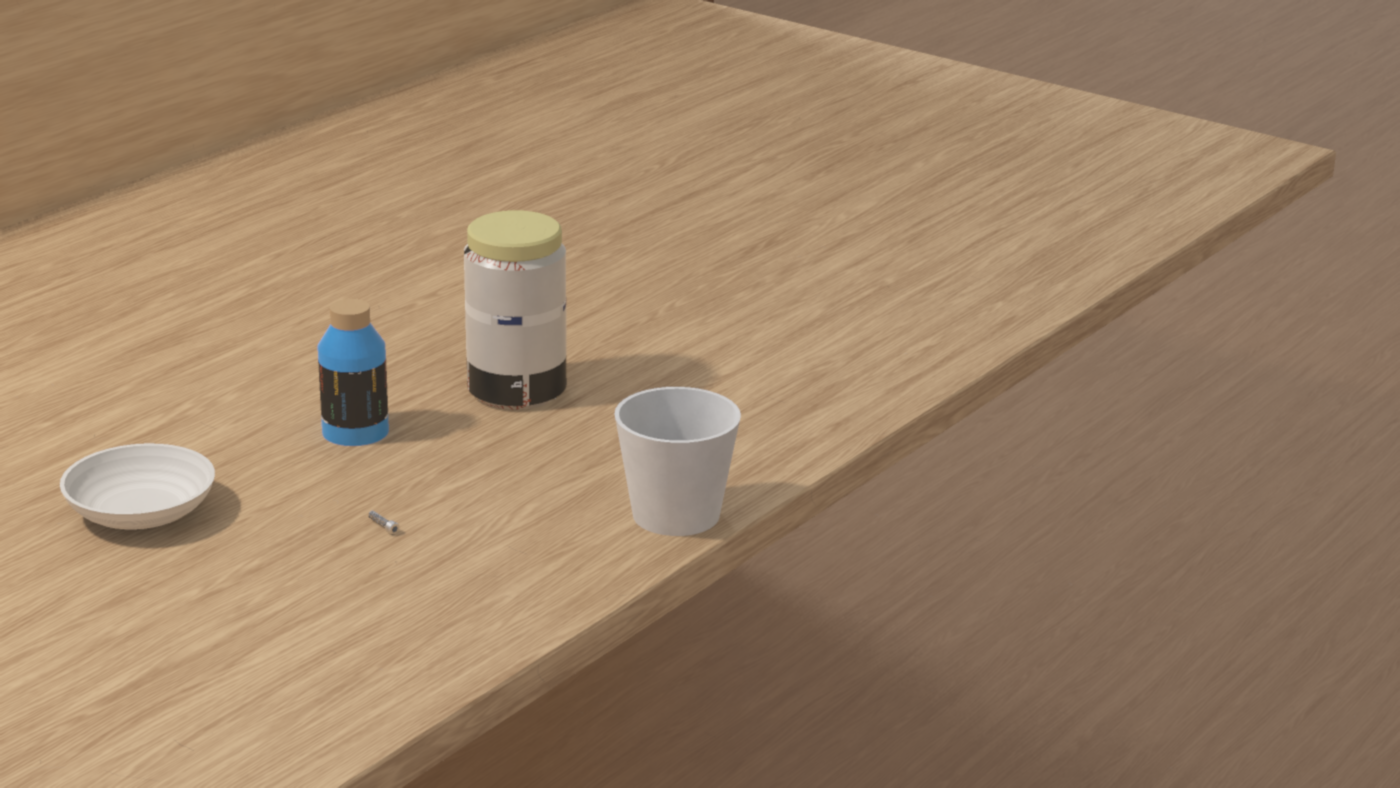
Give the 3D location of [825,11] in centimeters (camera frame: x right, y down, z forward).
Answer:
(27.1, -82.6, 544.0)

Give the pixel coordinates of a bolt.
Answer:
[384, 522]

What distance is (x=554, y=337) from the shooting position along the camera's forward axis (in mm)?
1977

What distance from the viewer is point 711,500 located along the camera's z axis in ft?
5.93

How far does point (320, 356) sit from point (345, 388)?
31 millimetres

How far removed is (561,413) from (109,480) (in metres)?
0.36

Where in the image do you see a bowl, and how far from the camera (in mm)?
(137, 485), 1857 mm

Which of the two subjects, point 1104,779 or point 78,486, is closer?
point 78,486

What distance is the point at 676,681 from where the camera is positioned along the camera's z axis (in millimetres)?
3003

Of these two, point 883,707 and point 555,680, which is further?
point 883,707

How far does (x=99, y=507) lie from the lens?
182.7 cm

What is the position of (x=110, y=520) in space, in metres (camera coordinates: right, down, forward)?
(-0.416, 0.089, 1.776)

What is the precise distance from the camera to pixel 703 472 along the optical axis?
178.5cm

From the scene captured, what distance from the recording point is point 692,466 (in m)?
1.78

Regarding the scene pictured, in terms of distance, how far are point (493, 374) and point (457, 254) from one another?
1.070 ft

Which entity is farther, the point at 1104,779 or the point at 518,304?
the point at 1104,779

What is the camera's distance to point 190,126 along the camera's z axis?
2471mm

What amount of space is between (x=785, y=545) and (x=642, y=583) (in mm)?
1565

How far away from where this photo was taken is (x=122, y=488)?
6.076 feet
